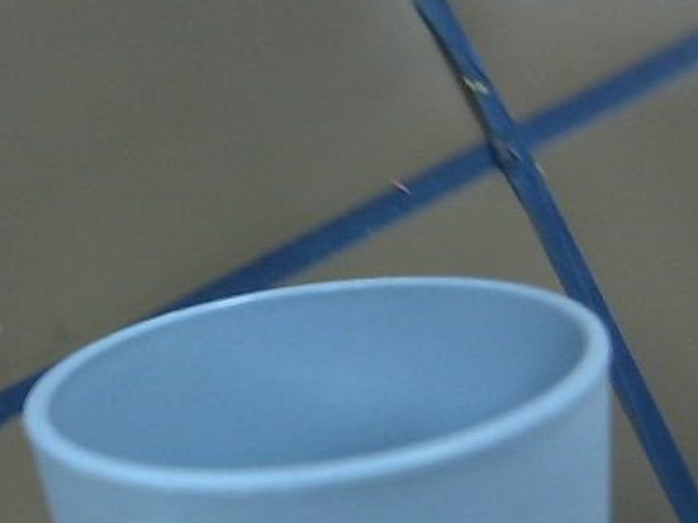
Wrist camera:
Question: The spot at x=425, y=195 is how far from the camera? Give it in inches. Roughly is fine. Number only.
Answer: 10

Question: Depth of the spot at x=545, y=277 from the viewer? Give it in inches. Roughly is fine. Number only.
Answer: 10

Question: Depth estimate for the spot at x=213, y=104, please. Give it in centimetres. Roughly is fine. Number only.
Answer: 24

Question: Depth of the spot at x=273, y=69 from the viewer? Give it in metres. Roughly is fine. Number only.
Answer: 0.24

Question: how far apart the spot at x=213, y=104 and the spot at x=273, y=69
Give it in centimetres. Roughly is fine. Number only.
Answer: 2

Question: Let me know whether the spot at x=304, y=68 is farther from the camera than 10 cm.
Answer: yes

